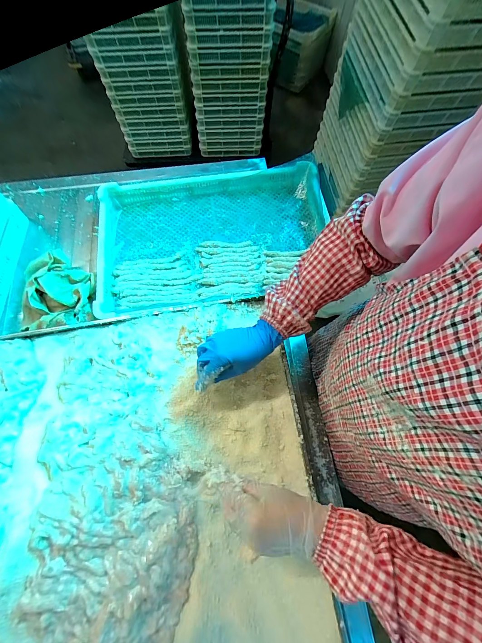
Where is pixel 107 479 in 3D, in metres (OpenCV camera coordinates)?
(-0.209, 0.248, 0.407)

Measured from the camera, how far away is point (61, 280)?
24.44 inches

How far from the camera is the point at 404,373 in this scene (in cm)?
22.5

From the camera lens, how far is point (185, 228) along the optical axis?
713 millimetres

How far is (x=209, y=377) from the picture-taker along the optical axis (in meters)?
0.411

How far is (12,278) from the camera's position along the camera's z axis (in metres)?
0.692

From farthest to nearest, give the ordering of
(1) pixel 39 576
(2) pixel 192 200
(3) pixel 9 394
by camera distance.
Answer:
(2) pixel 192 200, (3) pixel 9 394, (1) pixel 39 576

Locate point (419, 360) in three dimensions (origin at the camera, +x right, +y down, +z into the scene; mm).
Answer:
(145, 32, 210)

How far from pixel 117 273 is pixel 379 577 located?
704mm

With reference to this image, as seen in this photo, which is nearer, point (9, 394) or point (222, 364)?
point (222, 364)

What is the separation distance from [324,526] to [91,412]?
399mm

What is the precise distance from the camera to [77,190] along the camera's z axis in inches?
32.15

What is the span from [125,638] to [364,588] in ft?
1.101

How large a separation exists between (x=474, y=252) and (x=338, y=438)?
0.331 metres

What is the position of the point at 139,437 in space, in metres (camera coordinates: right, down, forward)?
(-0.171, 0.194, 0.436)

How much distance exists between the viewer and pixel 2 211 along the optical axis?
701 millimetres

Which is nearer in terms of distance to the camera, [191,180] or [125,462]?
[125,462]

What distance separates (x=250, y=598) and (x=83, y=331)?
0.549 metres

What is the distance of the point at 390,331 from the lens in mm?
264

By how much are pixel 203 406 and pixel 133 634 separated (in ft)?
0.998

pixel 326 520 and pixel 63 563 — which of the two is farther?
pixel 63 563

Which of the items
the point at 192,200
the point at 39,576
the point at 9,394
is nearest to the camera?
the point at 39,576

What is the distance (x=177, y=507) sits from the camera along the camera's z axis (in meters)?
0.414
